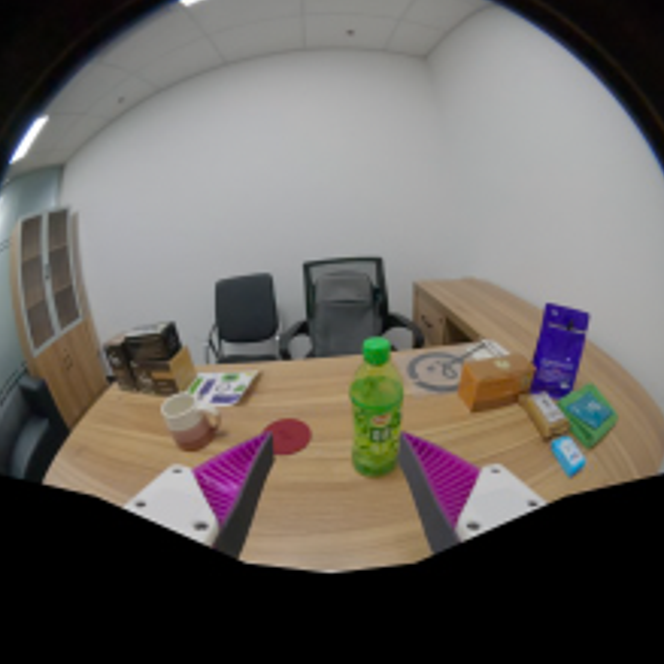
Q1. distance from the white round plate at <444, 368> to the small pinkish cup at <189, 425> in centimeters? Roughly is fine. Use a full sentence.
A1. The 3D distance between the white round plate at <444, 368> and the small pinkish cup at <189, 425> comes to 54 centimeters.

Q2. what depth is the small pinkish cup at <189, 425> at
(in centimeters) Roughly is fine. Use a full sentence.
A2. The distance between the lens and the small pinkish cup at <189, 425> is 38 centimeters.

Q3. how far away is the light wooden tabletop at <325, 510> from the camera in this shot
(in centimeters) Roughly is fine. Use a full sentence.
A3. The distance between the lens and the light wooden tabletop at <325, 510> is 29 centimeters.

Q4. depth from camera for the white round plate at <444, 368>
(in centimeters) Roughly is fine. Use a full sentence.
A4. The white round plate at <444, 368> has a depth from the camera of 58 centimeters.

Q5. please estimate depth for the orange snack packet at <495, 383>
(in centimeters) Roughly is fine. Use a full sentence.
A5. Relative to the camera, the orange snack packet at <495, 383> sits at a depth of 40 centimeters.

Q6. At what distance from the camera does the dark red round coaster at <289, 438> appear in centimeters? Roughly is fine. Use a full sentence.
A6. Looking through the camera, the dark red round coaster at <289, 438> is about 42 centimeters away.

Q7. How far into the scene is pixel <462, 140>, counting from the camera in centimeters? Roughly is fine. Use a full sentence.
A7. The distance from the camera to pixel <462, 140> is 115 centimeters.

